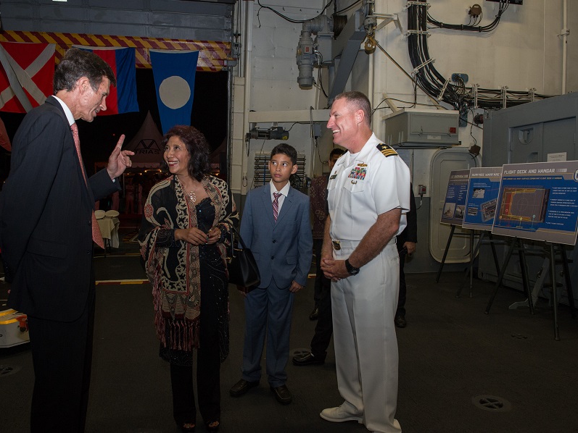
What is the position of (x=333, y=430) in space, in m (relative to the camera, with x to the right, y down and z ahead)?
(0.28, 1.32, 2.64)

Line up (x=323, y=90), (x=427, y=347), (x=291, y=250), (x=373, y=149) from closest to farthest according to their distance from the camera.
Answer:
(x=373, y=149) < (x=291, y=250) < (x=427, y=347) < (x=323, y=90)

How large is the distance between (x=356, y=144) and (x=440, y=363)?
223 centimetres

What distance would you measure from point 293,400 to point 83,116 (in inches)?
90.3

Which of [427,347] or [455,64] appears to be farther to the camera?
[455,64]

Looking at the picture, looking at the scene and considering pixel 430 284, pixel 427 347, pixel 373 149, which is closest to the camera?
pixel 373 149

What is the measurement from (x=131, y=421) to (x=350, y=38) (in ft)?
20.9

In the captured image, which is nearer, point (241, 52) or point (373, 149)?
point (373, 149)

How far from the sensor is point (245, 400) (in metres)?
2.98

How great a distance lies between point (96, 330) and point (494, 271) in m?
5.67

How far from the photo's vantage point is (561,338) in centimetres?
435

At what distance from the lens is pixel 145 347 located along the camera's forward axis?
156 inches

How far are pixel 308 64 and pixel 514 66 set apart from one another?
3.66 metres

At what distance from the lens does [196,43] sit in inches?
358

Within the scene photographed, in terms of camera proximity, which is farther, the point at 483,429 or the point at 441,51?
the point at 441,51

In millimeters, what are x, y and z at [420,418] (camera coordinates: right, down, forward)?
(849, 1312, 2775)

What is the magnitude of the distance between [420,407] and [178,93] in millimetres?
7366

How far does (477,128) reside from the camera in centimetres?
744

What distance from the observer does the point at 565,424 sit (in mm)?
2735

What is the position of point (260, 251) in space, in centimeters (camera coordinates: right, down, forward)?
(-20, 24, 296)

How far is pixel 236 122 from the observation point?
912 cm

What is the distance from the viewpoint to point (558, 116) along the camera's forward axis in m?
5.52

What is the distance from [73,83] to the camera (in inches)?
69.3
